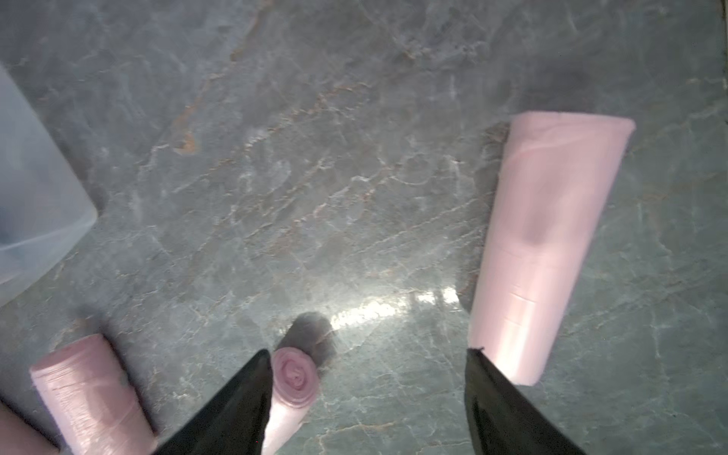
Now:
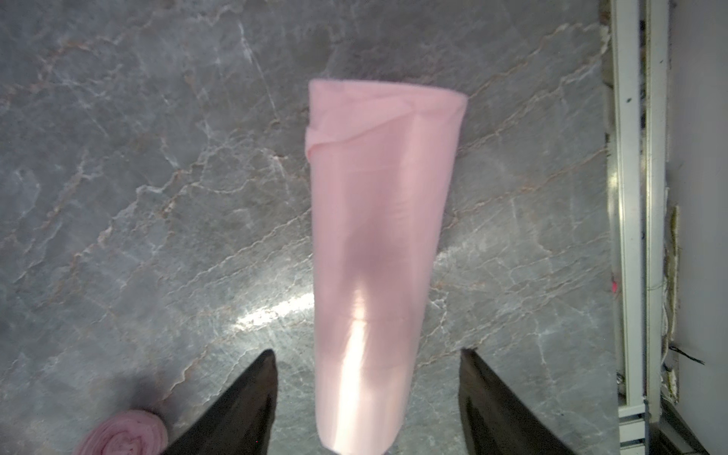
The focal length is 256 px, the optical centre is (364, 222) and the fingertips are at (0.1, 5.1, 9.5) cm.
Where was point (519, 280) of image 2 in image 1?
[640, 274]
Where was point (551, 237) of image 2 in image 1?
[673, 239]
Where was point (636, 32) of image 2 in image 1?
out of view
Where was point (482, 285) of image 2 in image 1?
[605, 275]
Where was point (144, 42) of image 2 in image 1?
[387, 86]
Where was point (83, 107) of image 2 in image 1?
[335, 124]
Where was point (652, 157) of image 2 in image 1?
out of view
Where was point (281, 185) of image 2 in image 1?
[454, 182]
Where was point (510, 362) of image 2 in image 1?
[624, 351]
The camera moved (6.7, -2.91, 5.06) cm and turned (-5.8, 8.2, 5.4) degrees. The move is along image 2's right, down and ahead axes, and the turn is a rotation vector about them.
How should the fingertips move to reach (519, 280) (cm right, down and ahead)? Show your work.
Same point in image 1: (640, 274)
Lens distortion: small
With the camera's turn undone = (640, 274) rotated by (5.8, -8.2, -5.4) degrees = (571, 222)
Shift in y = 222 - 280 = -58 px
Pixels from centre = 222 - 222 = 0 px
Depth = (focal length * move down - pixels from centre * move ahead) / shift = (256 * (-2.91) - 0 * 5.06) / (-58) = (-744.96 - 0) / (-58) = -744.96 / (-58) = 12.8 cm
Right of the camera: about 7.8 cm
Down from the camera: about 2.7 cm
From the fingertips = (right, down, depth) - fingertips = (7.8, 2.7, 12.8) - (0.1, 5.1, 9.5) = (7.7, -2.4, 3.3) cm
If I closed now, would that point be between the fingertips? no
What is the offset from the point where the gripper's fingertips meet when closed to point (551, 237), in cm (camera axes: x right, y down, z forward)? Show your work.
Same point in image 1: (673, 239)
Lens distortion: small
With the camera's turn undone = (673, 239) rotated by (5.8, -8.2, -5.4) degrees = (596, 189)
Shift in y = 189 - 237 = -48 px
Pixels from centre = 189 - 222 = -33 px
Depth = (focal length * move down - pixels from centre * move ahead) / shift = (256 * (-2.91) - (-33) * 5.06) / (-48) = (-744.96 - (-166.98)) / (-48) = -577.98 / (-48) = 12.0 cm
Right of the camera = (x - centre x) * depth / focal length = (551 - 364) * 12.0 / 256 = 8.8 cm
Down from the camera = (y - centre y) * depth / focal length = (237 - 222) * 12.0 / 256 = 0.7 cm
From the fingertips = (right, down, depth) - fingertips = (8.8, 0.7, 12.0) - (0.1, 5.1, 9.5) = (8.7, -4.4, 2.5) cm
If I closed now, would that point be between the fingertips? no
